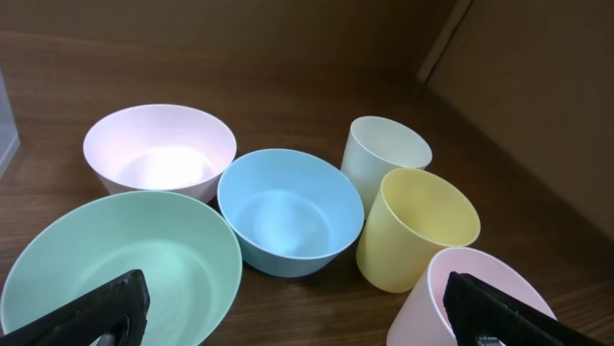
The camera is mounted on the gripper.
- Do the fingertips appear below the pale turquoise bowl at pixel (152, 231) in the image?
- Yes.
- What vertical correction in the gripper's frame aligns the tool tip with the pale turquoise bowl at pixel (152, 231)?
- You'd move 6.6 cm down.
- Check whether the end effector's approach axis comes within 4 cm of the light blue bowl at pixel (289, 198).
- No
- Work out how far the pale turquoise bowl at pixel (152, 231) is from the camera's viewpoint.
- I'd estimate 23.3 cm.
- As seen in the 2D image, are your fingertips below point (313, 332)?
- No.
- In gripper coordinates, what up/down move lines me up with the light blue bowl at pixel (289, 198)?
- Go 8.2 cm down.
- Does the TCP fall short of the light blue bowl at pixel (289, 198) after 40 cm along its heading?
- No
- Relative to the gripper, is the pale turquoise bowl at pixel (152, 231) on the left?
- Yes
